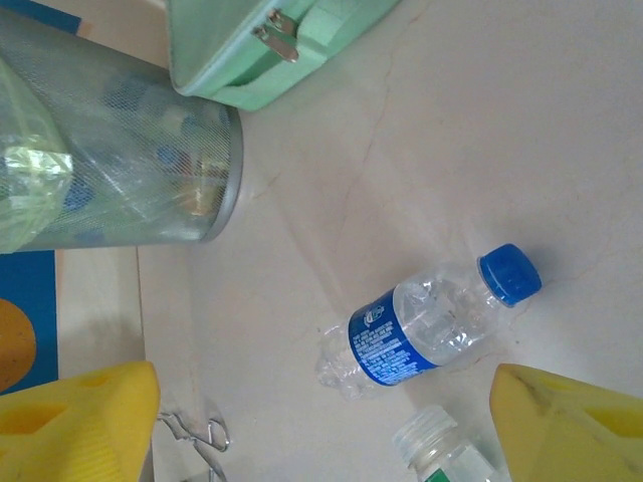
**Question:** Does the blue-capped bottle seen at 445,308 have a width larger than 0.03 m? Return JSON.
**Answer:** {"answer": true}

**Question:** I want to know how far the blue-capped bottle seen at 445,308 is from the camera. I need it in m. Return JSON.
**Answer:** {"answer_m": 0.217}

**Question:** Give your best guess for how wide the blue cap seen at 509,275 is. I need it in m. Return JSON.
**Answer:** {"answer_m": 0.026}

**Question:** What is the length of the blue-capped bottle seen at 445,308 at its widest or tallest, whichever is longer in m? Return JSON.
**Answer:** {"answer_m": 0.150}

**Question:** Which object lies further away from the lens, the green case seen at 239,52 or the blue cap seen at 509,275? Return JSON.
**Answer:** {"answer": "green case"}

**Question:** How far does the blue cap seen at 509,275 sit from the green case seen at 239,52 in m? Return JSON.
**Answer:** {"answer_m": 0.269}

